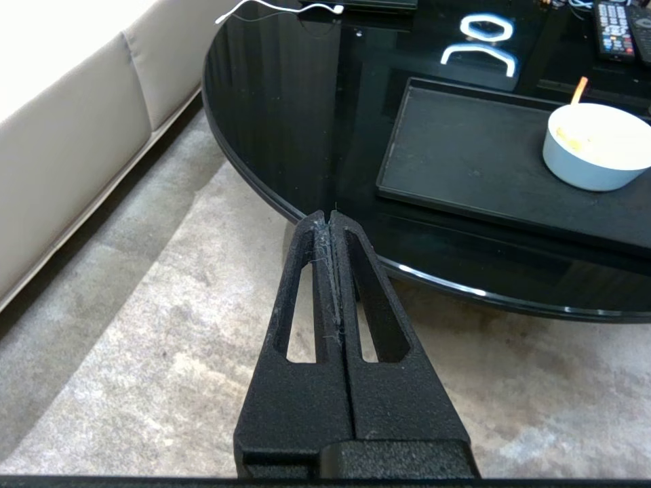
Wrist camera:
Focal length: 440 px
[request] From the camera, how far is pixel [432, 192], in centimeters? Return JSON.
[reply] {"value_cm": 51}
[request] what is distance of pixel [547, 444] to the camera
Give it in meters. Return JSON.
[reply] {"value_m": 0.76}
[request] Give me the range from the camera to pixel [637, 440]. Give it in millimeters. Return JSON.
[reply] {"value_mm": 778}
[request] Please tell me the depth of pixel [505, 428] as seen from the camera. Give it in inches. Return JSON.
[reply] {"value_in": 31}
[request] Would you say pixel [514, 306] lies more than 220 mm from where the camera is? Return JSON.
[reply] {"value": true}
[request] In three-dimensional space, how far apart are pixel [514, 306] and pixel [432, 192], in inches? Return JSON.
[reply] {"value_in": 6}
